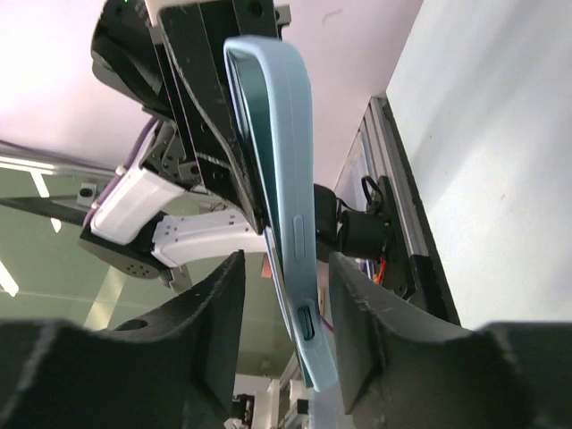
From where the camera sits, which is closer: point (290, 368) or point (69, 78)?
point (69, 78)

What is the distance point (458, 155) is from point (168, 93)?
0.910 ft

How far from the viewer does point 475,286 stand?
291mm

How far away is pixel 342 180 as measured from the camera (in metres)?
0.78

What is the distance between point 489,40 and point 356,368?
1.178ft

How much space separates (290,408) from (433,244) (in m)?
0.65

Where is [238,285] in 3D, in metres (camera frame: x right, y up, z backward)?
(-0.017, -0.023, -0.116)

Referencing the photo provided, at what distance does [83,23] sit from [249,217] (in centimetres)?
59.9

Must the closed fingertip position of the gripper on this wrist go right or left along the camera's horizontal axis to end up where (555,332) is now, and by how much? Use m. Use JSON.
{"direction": "right", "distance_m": 0.027}

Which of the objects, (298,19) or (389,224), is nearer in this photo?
(389,224)

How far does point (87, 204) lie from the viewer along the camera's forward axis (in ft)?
2.66

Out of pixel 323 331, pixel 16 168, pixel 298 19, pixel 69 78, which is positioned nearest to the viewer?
pixel 323 331

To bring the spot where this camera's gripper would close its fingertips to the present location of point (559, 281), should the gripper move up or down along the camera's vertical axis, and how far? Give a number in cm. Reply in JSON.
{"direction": "down", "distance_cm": 2.3}

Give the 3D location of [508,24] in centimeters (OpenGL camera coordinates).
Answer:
(19.1, 16.7, -30.0)

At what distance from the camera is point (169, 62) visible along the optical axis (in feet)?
0.66

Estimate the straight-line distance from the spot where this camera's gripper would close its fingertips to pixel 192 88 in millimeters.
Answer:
97

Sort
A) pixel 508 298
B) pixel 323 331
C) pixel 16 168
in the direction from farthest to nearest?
pixel 16 168
pixel 508 298
pixel 323 331

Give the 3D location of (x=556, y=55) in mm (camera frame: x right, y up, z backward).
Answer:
(188, 114, -244)

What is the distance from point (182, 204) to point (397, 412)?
0.71 m

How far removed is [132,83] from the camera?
271 millimetres

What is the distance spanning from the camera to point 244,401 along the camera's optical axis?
3.275 feet

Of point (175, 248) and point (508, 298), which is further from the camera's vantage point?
point (175, 248)

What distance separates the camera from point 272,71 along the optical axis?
94mm

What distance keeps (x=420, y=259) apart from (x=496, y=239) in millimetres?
117

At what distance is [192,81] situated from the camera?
174 mm

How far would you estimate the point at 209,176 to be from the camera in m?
0.21

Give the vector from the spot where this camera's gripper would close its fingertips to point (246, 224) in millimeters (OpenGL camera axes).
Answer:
(-55, 6, -305)
